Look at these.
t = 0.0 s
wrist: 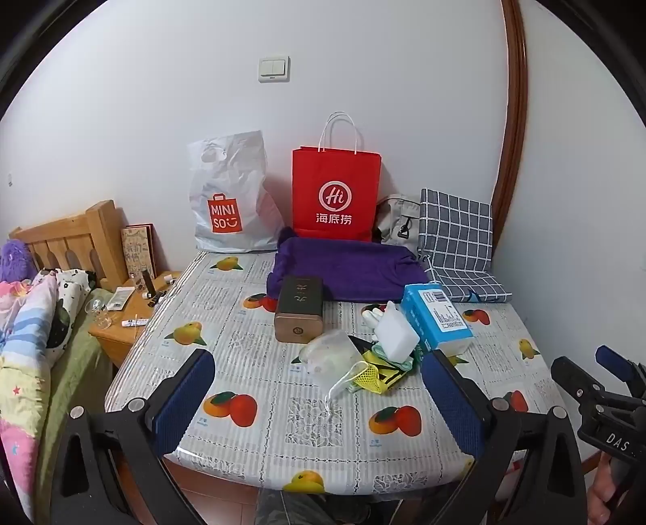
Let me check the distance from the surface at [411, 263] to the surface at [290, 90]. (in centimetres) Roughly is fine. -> approx 60 cm
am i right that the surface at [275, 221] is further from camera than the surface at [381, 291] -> Yes.
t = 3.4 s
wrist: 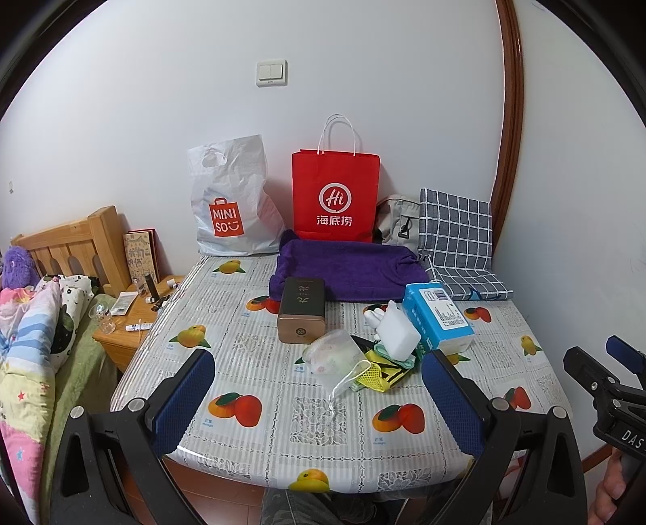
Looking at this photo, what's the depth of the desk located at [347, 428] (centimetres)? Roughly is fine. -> I'd estimate 31 cm.
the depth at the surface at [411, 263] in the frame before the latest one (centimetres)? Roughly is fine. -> 61 cm.
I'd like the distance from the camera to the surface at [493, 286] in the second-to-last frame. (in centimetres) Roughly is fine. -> Roughly 56 cm.
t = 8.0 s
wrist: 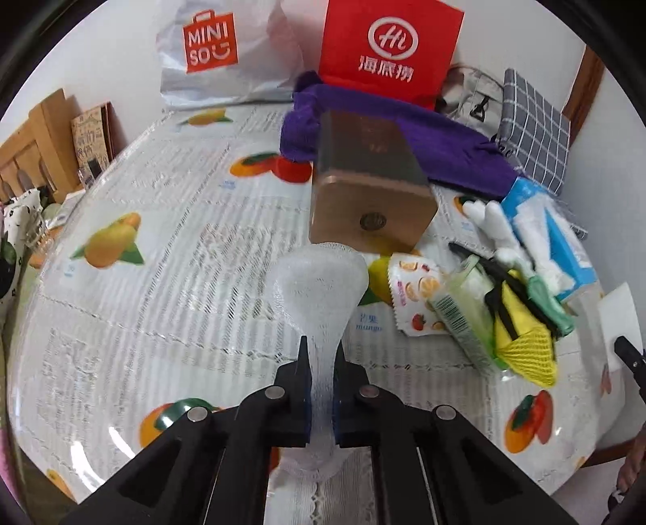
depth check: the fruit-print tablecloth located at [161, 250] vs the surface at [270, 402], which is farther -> Looks like the fruit-print tablecloth located at [161, 250].
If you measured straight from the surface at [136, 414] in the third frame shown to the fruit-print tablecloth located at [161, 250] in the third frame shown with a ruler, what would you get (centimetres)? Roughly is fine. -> They're about 12 cm apart.
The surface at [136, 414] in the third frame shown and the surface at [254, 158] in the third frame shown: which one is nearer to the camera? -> The surface at [136, 414] in the third frame shown.
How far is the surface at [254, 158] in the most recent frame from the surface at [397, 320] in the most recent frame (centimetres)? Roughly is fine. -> Around 21 cm, point to point.
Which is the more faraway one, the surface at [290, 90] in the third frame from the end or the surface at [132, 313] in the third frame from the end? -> The surface at [132, 313] in the third frame from the end is deeper.
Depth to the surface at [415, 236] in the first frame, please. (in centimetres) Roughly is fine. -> 66 cm or so.
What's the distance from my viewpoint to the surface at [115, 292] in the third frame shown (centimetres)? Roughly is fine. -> Around 14 cm.
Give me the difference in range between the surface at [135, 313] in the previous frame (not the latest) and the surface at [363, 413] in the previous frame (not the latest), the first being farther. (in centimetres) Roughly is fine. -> It's 36 cm deeper.
